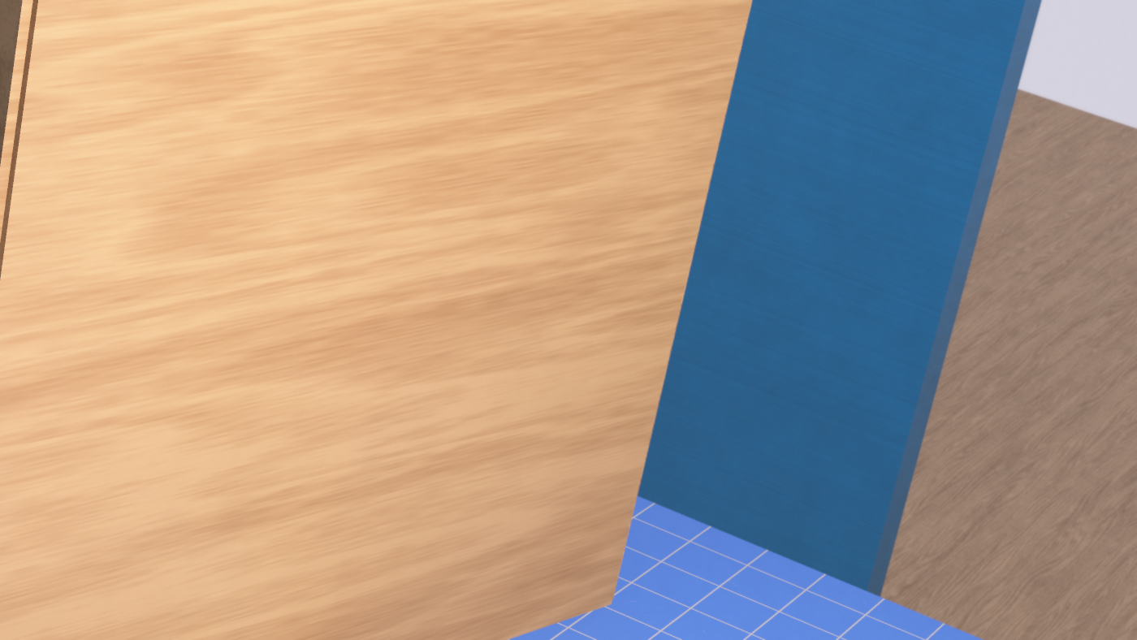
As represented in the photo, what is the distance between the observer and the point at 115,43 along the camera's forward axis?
50.71 inches

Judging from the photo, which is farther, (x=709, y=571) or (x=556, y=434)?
(x=709, y=571)

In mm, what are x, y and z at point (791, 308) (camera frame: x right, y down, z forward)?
(222, -12, 2862)

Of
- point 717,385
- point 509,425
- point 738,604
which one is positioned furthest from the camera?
point 717,385

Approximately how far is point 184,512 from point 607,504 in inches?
14.05

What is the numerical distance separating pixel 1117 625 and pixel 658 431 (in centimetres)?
107.9

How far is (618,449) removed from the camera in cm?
171.7

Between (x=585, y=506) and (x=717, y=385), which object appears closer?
(x=585, y=506)

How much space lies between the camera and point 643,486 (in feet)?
9.822

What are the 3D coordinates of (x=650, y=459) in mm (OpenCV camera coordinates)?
(85, 144, 2982)

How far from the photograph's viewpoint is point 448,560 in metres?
1.634

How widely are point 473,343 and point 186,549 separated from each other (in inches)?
8.17

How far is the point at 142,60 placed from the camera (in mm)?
1304

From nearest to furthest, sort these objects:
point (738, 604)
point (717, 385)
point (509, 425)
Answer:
point (509, 425) < point (738, 604) < point (717, 385)

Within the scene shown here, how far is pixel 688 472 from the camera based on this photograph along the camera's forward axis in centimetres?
296.4

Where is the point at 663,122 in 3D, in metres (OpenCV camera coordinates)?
(0.054, -0.111, 1.619)

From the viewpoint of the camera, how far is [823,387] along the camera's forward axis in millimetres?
2867

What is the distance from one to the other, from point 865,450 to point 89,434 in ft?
5.176

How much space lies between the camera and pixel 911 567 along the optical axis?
383.5cm

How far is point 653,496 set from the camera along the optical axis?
9.814 feet

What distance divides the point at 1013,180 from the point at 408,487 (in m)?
4.083

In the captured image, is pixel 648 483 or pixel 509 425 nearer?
pixel 509 425

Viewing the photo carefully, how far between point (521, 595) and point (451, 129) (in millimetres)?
342
